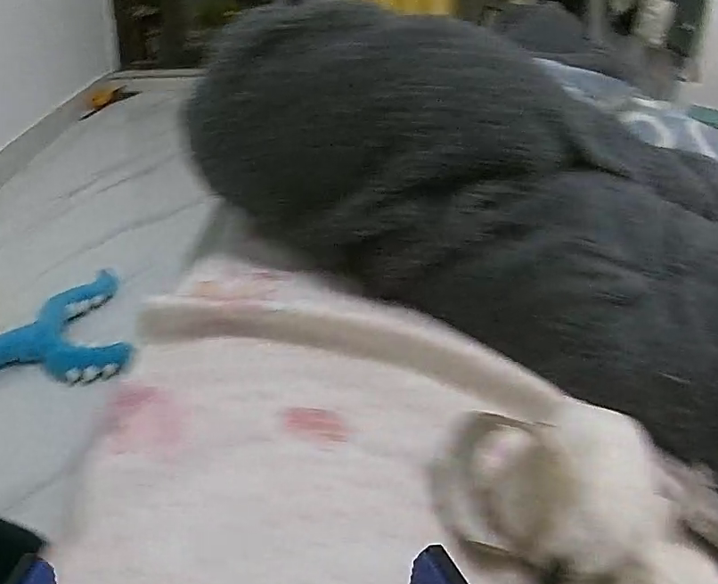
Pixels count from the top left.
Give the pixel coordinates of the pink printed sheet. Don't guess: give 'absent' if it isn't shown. 234,519
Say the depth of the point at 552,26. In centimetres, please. 65.2
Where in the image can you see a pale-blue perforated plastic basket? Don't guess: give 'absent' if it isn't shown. absent
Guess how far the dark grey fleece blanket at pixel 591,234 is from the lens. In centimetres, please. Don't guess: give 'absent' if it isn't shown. 27.7
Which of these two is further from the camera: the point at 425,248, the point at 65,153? point at 65,153
